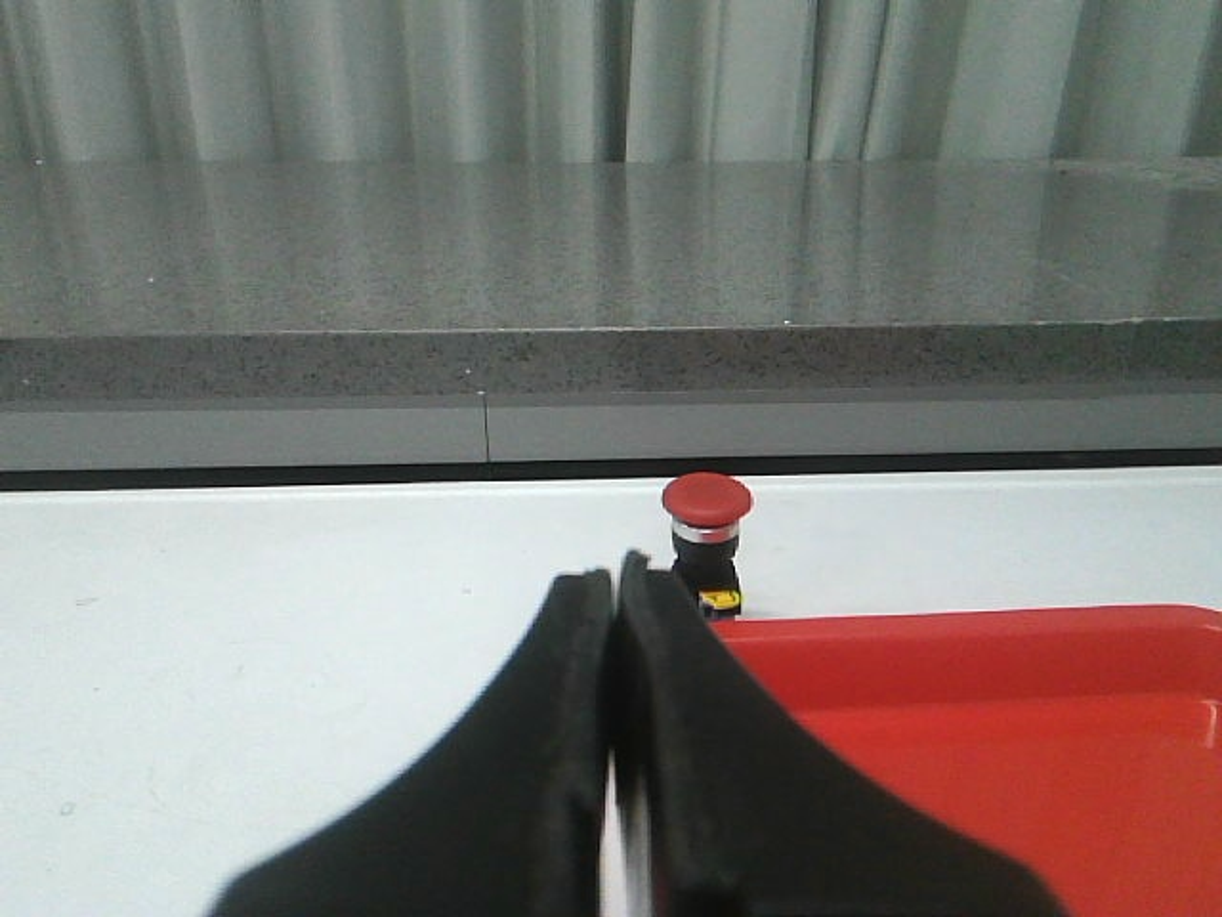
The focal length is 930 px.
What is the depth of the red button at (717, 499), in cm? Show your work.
Physical size ≈ 3.7 cm
Endpoints: (663, 499), (751, 499)
Size in the image = 751 − 663 = 88 px
Distance from the camera = focal length × physical size / size in the image = 930 × 3.7 / 88 = 39.1 cm
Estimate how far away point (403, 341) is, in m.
0.53
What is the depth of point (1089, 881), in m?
0.31
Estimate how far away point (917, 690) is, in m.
0.38
